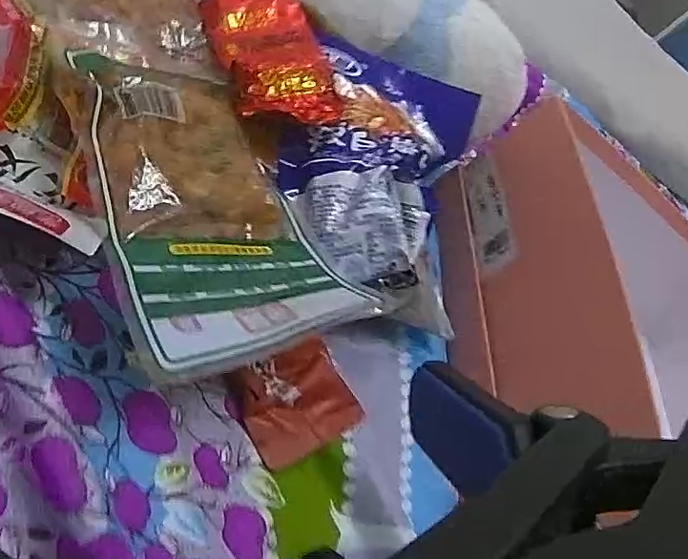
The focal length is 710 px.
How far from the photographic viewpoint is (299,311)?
0.887 feet

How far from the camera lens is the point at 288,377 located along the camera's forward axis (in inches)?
12.11

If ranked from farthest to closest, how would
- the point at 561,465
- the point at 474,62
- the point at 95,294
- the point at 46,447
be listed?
the point at 474,62, the point at 95,294, the point at 46,447, the point at 561,465

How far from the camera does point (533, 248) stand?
1.327 feet

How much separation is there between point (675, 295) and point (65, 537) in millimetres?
580

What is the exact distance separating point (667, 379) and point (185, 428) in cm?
53.6

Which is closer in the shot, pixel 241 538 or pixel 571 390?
pixel 241 538

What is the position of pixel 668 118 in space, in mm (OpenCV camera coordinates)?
(492, -221, 968)

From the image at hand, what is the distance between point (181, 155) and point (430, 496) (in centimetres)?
21.2

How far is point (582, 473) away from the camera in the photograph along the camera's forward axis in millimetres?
90

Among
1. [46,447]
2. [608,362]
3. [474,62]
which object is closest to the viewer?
[46,447]

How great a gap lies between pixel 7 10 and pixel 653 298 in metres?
0.575

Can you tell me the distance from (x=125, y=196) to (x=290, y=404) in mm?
113

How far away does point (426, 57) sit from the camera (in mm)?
433

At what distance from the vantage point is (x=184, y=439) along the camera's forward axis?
10.71 inches

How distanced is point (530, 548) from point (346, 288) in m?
0.216

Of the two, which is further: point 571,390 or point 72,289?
point 571,390

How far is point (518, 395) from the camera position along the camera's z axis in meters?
0.372

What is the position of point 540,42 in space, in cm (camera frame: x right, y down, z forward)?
(20.8, -23.3, 68.4)

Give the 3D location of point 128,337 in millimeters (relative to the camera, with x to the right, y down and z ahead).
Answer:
(-86, 24, 280)

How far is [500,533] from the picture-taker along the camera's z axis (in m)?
0.075

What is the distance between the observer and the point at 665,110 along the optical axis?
3.203 feet

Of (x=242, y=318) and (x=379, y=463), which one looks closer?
(x=242, y=318)
